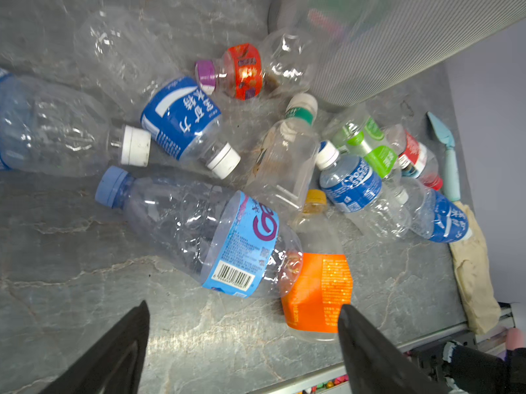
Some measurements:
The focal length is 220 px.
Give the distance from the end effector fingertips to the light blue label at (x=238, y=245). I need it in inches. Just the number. 4.3
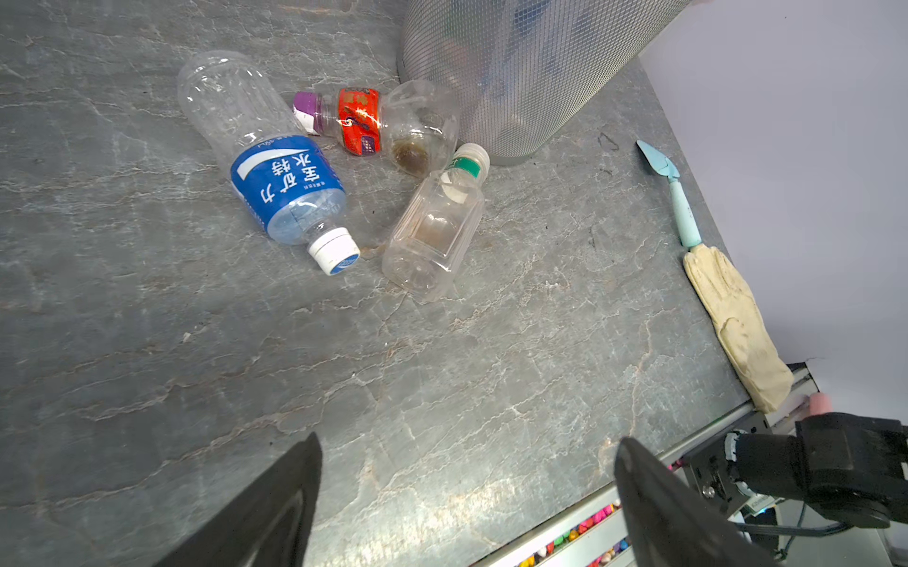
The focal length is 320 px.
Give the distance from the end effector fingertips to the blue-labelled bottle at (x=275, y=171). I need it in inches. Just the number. 8.3
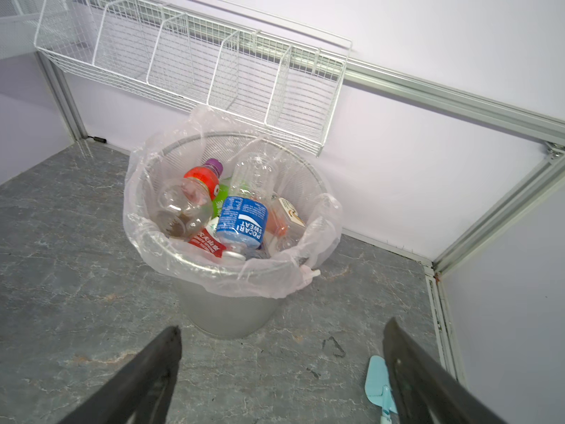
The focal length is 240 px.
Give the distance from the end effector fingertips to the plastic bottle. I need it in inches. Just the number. 8.6
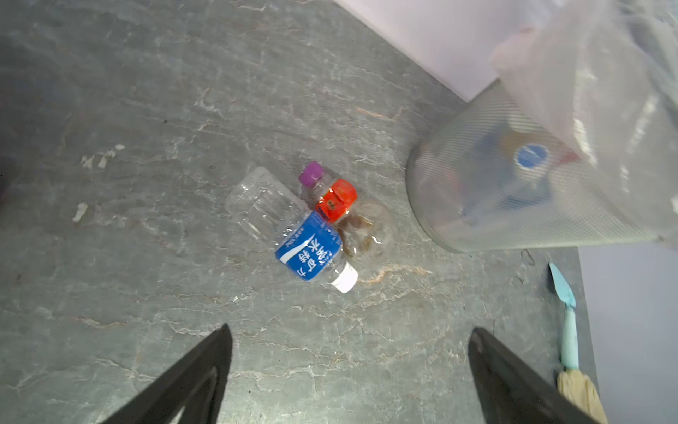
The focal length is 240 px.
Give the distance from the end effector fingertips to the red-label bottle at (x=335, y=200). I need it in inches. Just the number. 8.2
